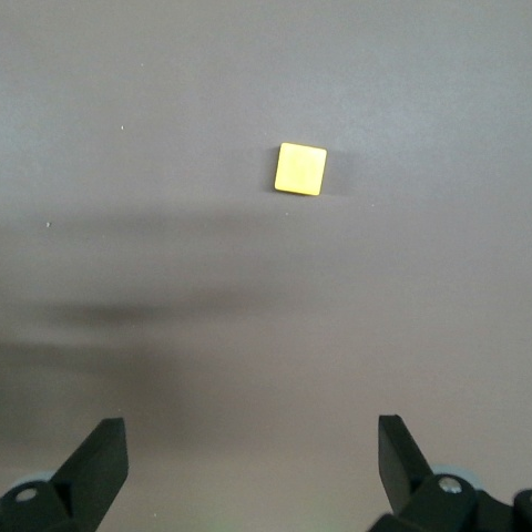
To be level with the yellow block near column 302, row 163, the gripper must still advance 321 mm.
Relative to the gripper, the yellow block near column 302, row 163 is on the right.
